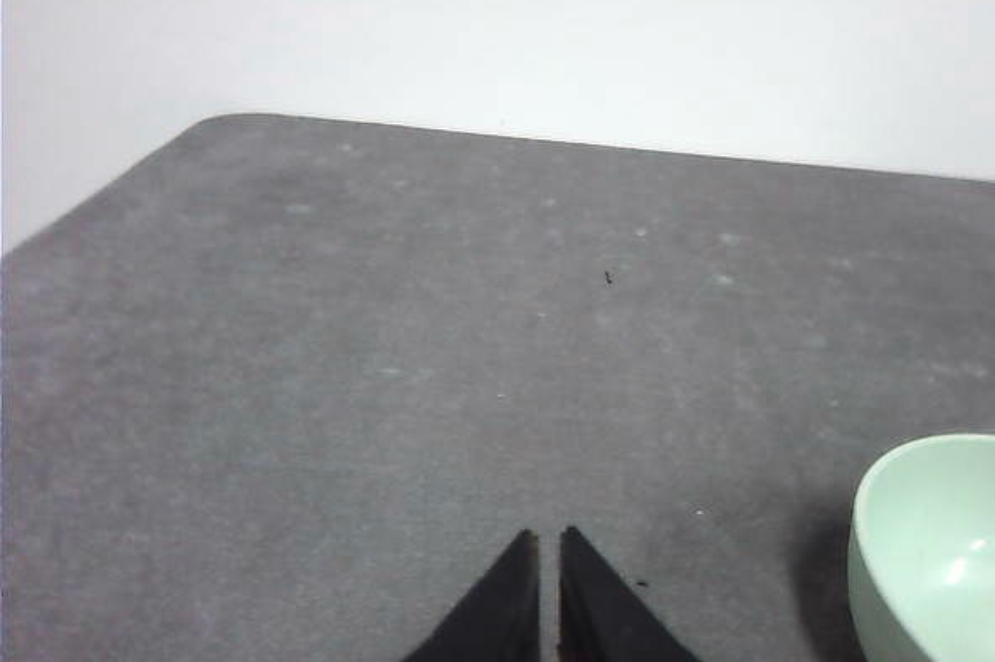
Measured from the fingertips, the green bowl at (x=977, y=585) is 8.8 in away.
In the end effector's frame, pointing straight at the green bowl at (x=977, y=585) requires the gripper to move down.
